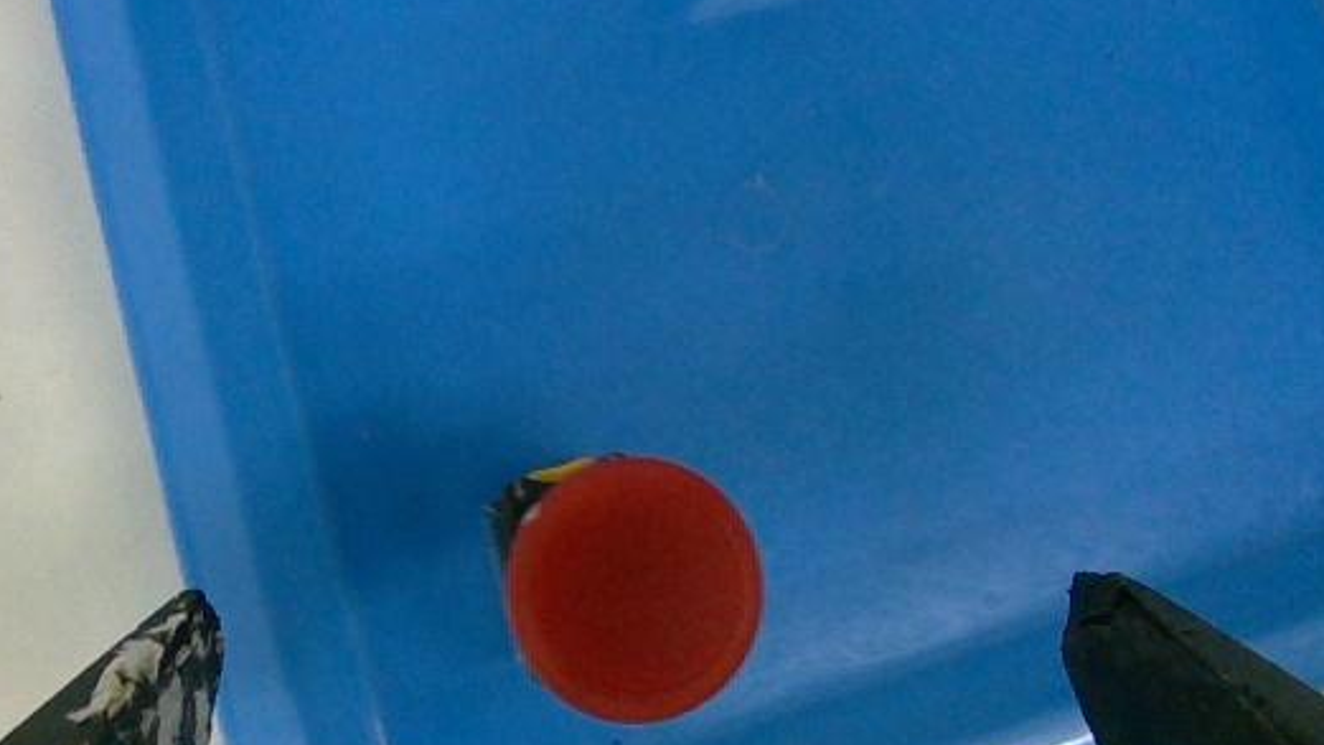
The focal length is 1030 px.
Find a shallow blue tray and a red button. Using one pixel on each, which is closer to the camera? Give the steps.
Shallow blue tray: pixel (212, 522), depth: about 18.7 cm
Red button: pixel (631, 586), depth: about 14.9 cm
Compare the depths: 14.9 < 18.7
Closer to the camera: red button
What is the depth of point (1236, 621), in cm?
22.4
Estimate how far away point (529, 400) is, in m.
0.227
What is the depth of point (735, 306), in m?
0.237
